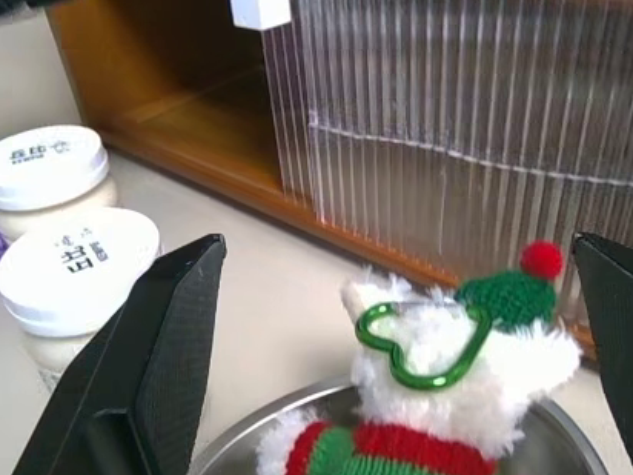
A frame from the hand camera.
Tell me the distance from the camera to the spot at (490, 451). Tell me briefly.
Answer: Maybe 16.2cm.
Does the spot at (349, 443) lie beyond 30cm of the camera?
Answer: no
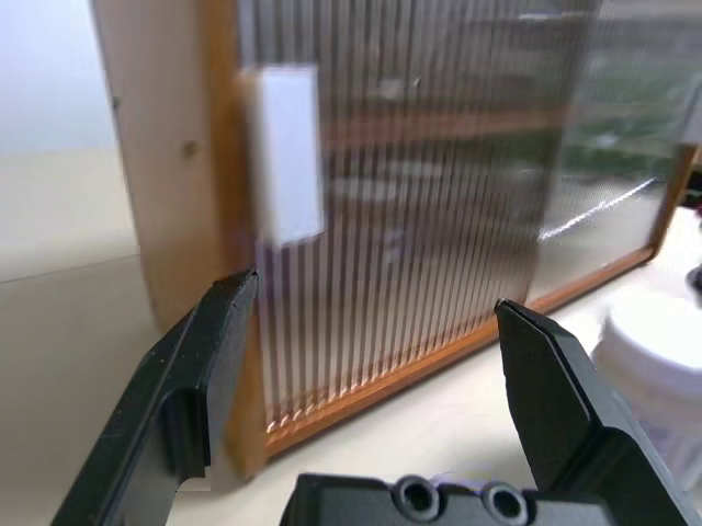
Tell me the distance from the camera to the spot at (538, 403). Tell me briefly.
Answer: Maybe 8.6cm.
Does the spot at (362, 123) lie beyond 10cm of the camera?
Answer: yes
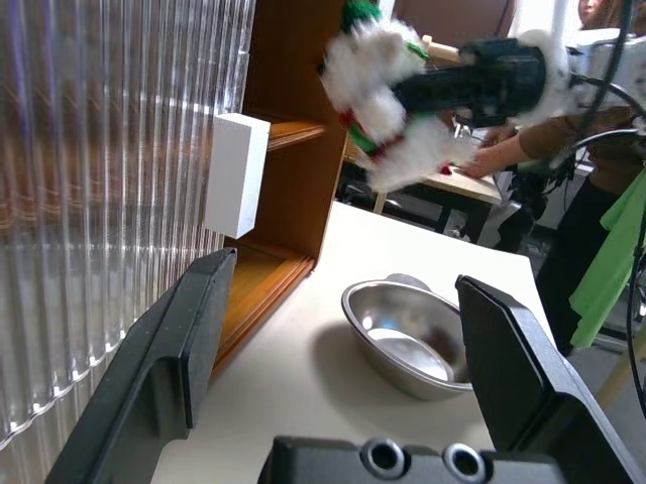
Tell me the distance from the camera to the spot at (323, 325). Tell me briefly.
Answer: Maybe 39.6cm.
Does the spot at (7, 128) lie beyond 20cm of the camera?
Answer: no
